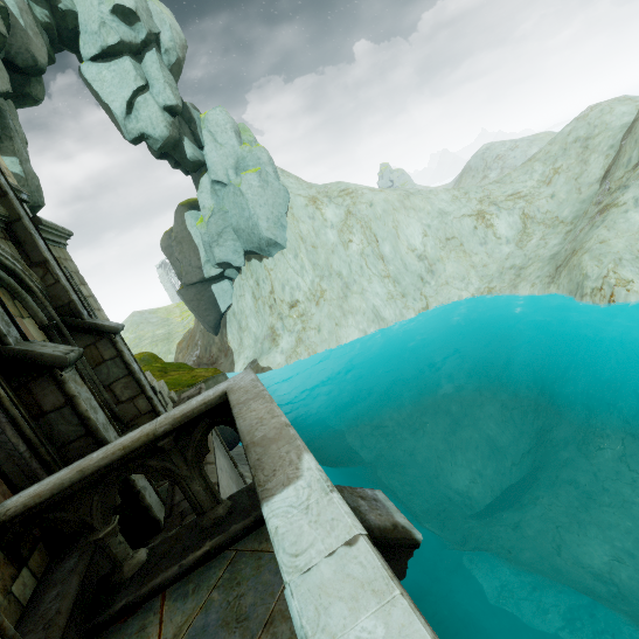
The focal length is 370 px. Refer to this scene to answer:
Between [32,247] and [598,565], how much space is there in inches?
736

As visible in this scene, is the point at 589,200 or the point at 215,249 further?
the point at 215,249

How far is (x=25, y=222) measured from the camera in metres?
6.81

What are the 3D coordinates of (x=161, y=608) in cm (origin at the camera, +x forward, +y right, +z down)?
(351, -149, 272)

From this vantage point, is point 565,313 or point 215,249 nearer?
point 565,313

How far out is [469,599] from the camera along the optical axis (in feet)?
37.3

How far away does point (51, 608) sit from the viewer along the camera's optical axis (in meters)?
3.35

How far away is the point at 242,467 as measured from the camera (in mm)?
14804

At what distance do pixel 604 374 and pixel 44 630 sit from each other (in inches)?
770

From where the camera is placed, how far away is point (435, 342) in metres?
24.9

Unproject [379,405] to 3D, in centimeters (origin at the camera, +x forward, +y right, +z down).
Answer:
(2442, 387, 564)

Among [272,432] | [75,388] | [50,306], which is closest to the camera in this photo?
[272,432]

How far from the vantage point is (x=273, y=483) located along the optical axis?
81.8 inches

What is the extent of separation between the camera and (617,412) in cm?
1548

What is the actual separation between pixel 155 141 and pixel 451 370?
80.3 ft

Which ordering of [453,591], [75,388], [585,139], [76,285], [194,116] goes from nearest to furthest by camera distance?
1. [75,388]
2. [76,285]
3. [453,591]
4. [585,139]
5. [194,116]

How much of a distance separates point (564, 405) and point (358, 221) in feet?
57.6

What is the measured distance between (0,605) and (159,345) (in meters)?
44.7

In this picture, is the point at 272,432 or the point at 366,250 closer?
the point at 272,432

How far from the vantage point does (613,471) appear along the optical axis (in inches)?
590

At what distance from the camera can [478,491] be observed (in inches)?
794

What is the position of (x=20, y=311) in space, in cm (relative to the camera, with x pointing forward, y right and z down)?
(646, -519, -14)

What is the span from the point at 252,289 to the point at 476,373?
18078 millimetres
